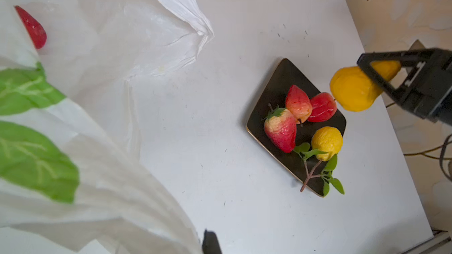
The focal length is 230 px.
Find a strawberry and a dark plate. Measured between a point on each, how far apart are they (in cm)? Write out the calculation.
Strawberry: pixel (280, 129), depth ≈ 38.8 cm
Dark plate: pixel (287, 76), depth ≈ 47.4 cm
Offset in the image plane ≈ 11.0 cm
Depth offset = 47.4 - 38.8 = 8.6 cm
Total distance = √(offset in the image plane² + depth offset²) = √(11.0² + 8.6²) = 14.0 cm
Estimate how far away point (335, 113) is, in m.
0.50
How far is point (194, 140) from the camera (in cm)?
37.3
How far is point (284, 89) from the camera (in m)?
0.46
